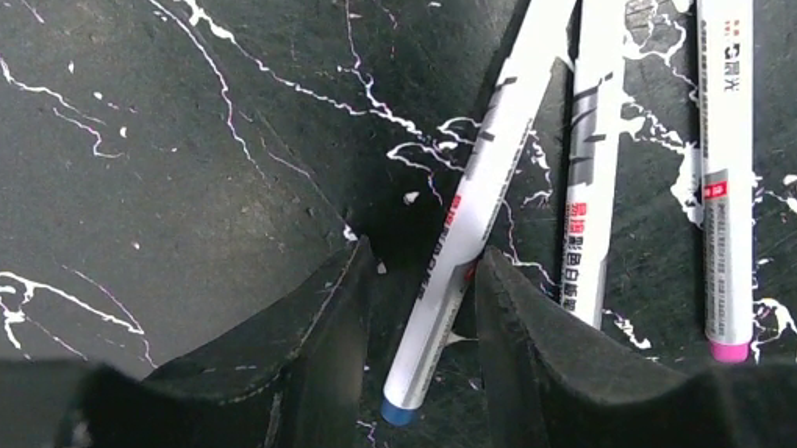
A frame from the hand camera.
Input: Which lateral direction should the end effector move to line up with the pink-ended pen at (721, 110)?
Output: right
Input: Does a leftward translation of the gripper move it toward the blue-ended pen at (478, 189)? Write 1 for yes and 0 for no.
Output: 0
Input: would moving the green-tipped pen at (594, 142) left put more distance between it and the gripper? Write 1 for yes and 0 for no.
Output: 0
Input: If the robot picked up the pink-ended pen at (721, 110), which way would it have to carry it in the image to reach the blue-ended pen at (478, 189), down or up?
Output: down
